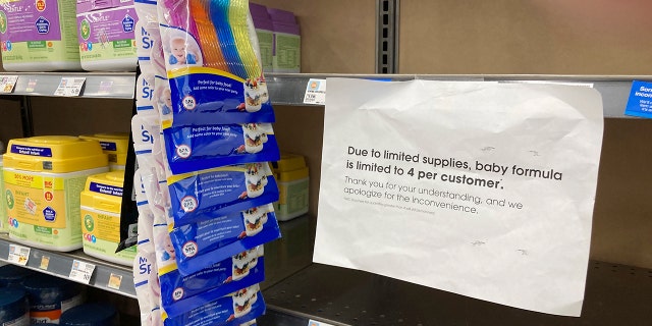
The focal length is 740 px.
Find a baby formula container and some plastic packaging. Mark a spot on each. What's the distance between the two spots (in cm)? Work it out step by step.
Baby formula container: at (104, 218), depth ~ 107.5 cm
Plastic packaging: at (49, 188), depth ~ 110.7 cm
Difference across the image ~ 10.0 cm
Depth difference = 110.7 - 107.5 = 3.2 cm
Total distance = sqrt(difference across the image**2 + depth difference**2) = sqrt(10.0**2 + 3.2**2) = 10.5 cm
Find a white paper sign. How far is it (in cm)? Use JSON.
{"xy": [463, 186], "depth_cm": 79.7}
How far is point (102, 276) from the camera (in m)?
1.060
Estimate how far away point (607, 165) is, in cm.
106.4
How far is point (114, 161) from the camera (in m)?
1.181
